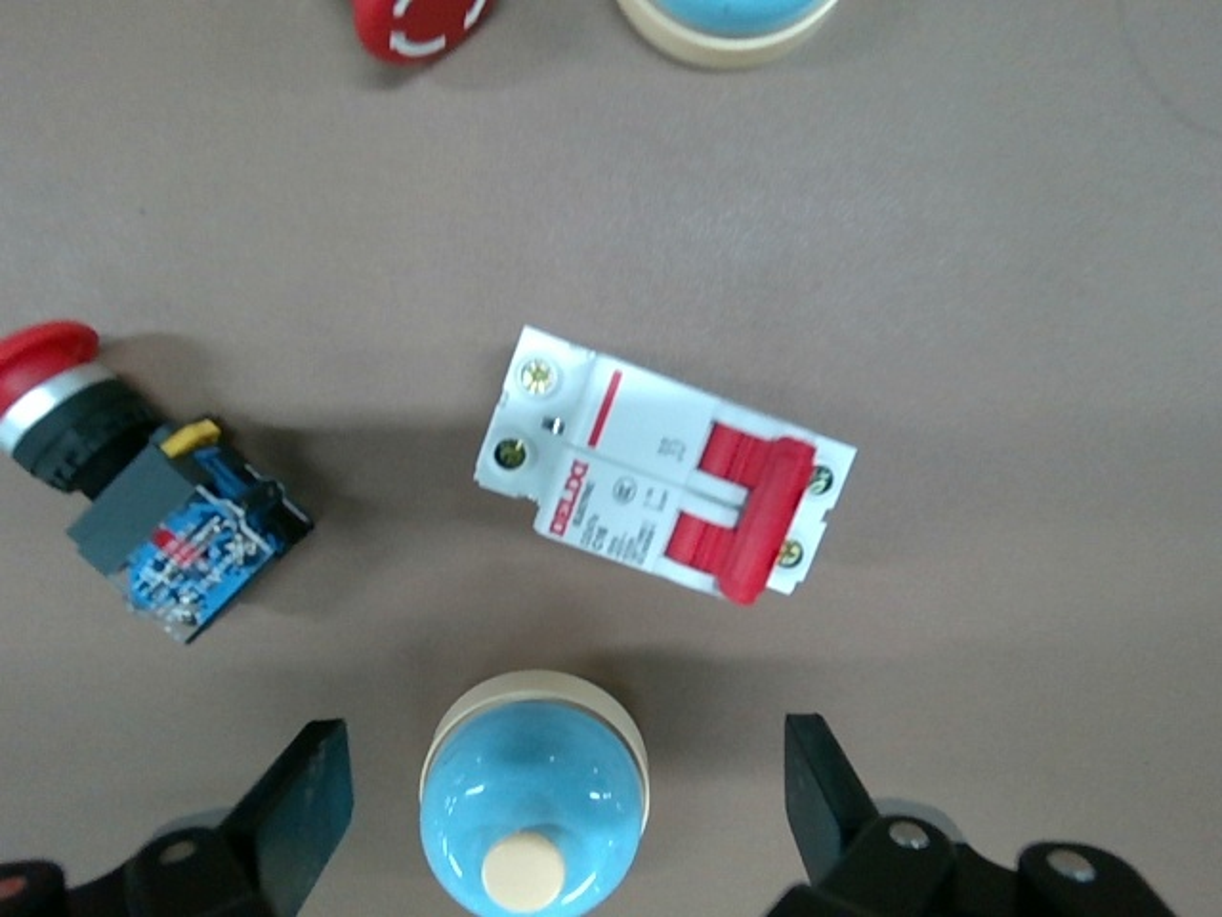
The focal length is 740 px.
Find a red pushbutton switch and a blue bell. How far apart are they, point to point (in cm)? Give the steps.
Red pushbutton switch: pixel (134, 497), depth ~ 17.1 cm
Blue bell: pixel (531, 805), depth ~ 17.8 cm
Gap across the image ~ 11.8 cm
Depth gap = 17.8 - 17.1 = 0.7 cm
Total distance = sqrt(gap across the image**2 + depth gap**2) = sqrt(11.8**2 + 0.7**2) = 11.8 cm
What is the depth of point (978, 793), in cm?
21.7
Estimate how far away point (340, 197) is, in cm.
18.9
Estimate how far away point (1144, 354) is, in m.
0.199
